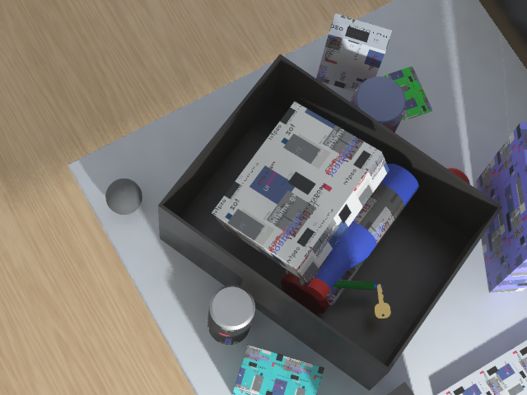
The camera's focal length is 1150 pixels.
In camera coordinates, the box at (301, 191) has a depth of 1.64 m.
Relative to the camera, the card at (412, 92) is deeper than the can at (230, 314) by 0.26 m.
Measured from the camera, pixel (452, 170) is 1.81 m away.
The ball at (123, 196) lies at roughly 1.75 m from the camera.
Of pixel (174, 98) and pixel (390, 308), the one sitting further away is pixel (174, 98).
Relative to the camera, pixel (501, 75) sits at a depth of 1.93 m.
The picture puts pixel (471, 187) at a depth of 1.68 m.
